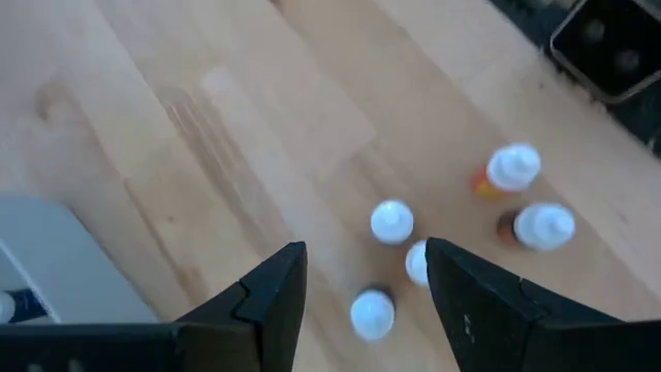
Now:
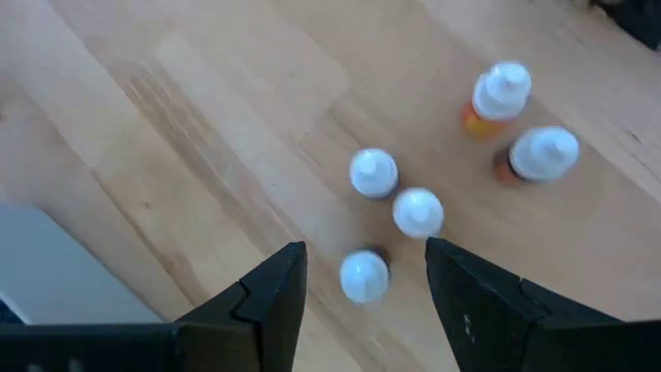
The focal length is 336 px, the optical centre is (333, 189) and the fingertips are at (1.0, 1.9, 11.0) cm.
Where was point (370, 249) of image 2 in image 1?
[380, 290]
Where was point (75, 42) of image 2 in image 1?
[126, 60]
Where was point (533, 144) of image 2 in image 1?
[536, 217]
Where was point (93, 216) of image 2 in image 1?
[117, 222]
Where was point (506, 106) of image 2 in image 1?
[516, 181]
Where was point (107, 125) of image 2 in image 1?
[145, 140]
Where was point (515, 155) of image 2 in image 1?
[519, 224]
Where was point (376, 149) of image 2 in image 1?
[397, 201]
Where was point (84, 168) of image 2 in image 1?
[116, 177]
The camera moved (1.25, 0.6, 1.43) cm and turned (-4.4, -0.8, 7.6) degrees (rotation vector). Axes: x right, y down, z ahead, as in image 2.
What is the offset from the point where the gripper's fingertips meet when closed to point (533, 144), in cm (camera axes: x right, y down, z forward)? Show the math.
Same point in image 1: (536, 217)
Lens distortion: small
With the camera's turn undone = (536, 217) rotated by (4.4, 0.8, -7.6) degrees = (543, 164)
Disparity in y = 164 - 144 = 20 px
Pixels from centre = 164 - 189 = -25 px
Depth = (focal length * move down - pixels from centre * move ahead) / disparity = (336 * 0.6 - (-25) * 1.43) / 20 = (201.6 - (-35.75)) / 20 = 237.35 / 20 = 11.9 cm
Right of the camera = (x - centre x) * depth / focal length = (533 - 333) * 11.9 / 336 = 7.1 cm
Down from the camera = (y - centre y) * depth / focal length = (144 - 189) * 11.9 / 336 = -1.6 cm
From the fingertips = (right, down, depth) - fingertips = (7.1, -1.6, 11.9) - (1.0, 1.9, 11.0) = (6.1, -3.5, 0.9) cm
Between the fingers? no
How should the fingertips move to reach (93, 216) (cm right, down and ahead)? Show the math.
Same point in image 1: (117, 222)
Lens distortion: small
With the camera's turn undone = (117, 222) rotated by (4.4, 0.8, -7.6) degrees = (130, 223)
Disparity in x = 130 - 93 = 37 px
Pixels from centre = 130 - 333 = -203 px
Depth = (focal length * move right - pixels from centre * move ahead) / disparity = (336 * 1.25 - (-203) * 1.43) / 37 = (420 - (-290.29)) / 37 = 710.29 / 37 = 19.2 cm
Right of the camera ≈ -13.9 cm
Down from the camera ≈ 1.6 cm
From the fingertips = (right, down, depth) - fingertips = (-13.9, 1.6, 19.2) - (1.0, 1.9, 11.0) = (-14.9, -0.3, 8.2) cm
Between the fingers? no
